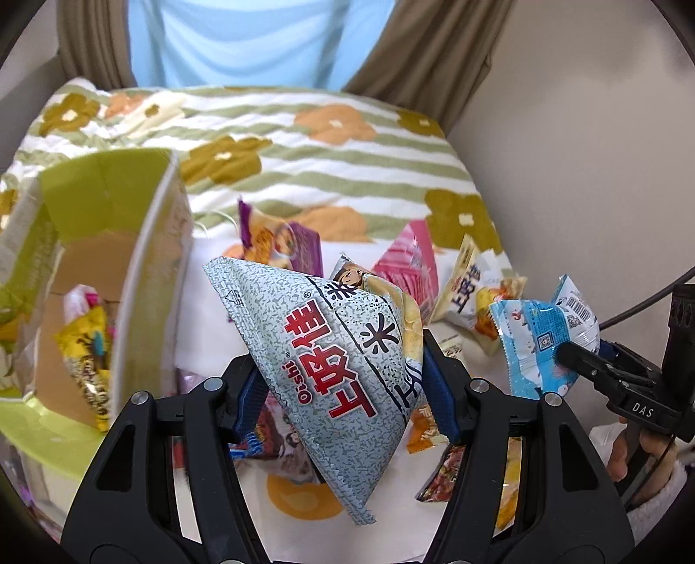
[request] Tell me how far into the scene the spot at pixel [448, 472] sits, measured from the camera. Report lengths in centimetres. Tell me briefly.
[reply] About 20.9 centimetres.
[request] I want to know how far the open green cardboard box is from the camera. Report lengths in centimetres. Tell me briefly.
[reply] It's about 16.7 centimetres away.
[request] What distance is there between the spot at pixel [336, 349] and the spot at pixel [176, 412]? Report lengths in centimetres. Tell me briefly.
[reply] Around 5.5 centimetres.
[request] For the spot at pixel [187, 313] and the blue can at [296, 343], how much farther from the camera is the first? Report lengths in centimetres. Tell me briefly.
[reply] I can't spot any blue can.
